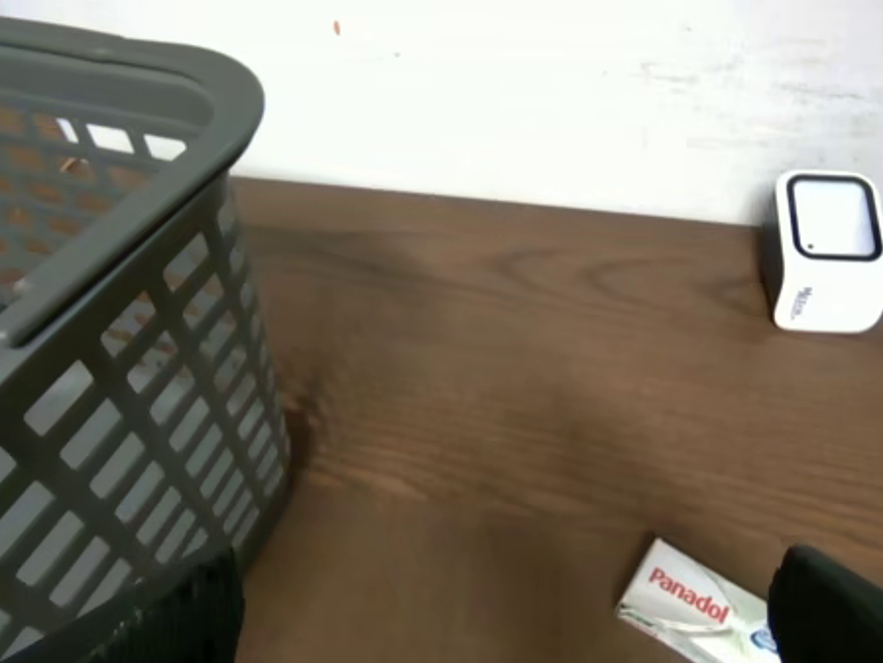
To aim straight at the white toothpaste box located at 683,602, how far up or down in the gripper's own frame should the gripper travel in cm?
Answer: 22.0 centimetres down.
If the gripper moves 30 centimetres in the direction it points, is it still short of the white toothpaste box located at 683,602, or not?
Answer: nope
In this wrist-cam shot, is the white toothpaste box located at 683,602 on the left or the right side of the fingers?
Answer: Right.
